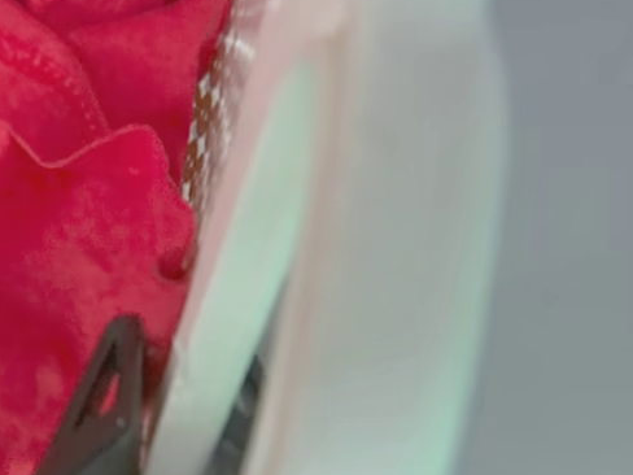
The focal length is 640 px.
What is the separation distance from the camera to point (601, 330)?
0.424 metres

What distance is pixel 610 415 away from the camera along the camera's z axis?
44.7 cm

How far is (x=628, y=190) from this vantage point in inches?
15.55

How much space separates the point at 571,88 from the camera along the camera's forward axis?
37.4cm

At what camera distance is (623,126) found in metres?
0.384

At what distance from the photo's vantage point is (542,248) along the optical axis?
15.80 inches

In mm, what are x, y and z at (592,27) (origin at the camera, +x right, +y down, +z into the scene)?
(132, -102, 366)

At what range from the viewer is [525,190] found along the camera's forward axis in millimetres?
388

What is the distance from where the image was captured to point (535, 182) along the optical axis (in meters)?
0.388

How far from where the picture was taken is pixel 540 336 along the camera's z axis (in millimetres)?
422
